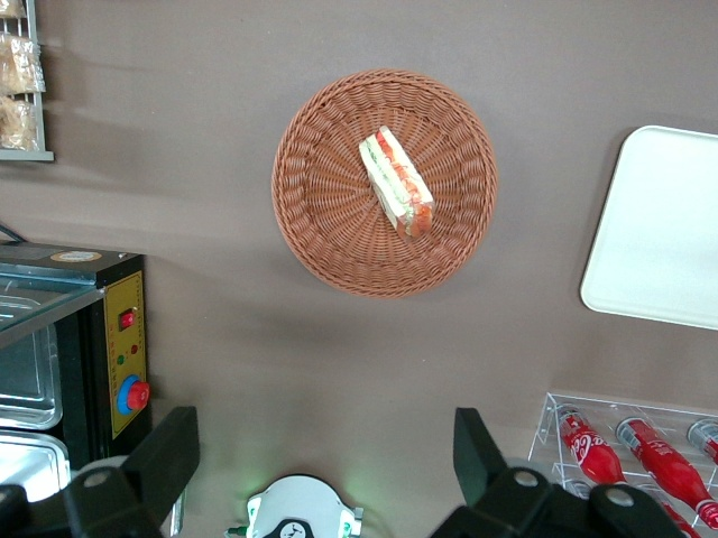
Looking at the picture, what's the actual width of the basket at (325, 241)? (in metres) 0.291 m.
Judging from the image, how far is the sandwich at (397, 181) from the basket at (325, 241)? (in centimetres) 15.8 cm.
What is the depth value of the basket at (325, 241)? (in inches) 24.6 in.
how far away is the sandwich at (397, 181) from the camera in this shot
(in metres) 0.513 m.
